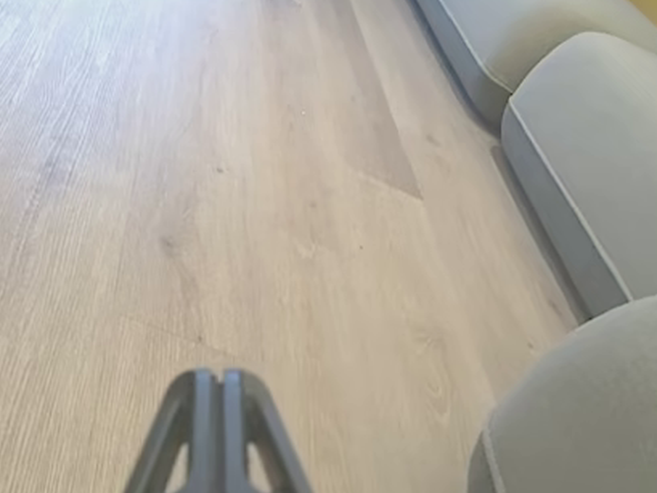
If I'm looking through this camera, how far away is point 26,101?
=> Around 1.036 m
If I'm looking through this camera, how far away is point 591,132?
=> Around 1.563 m
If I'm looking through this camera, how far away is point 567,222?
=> Around 1.515 m
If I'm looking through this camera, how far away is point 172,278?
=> Around 0.905 m
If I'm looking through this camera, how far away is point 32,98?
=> Around 1.051 m
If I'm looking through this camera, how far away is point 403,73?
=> Around 2.049 m
